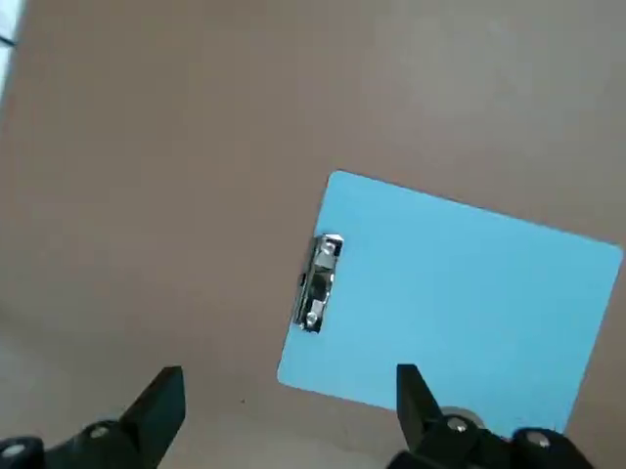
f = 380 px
Question: Is the silver clip more than 2 in in width?
Answer: no

Question: how long the silver clip is, in inches? Roughly is fine.
Answer: approximately 4 in

Question: How much distance separates the camera from the blue board, in inches? Roughly is fine.
Answer: approximately 15 in

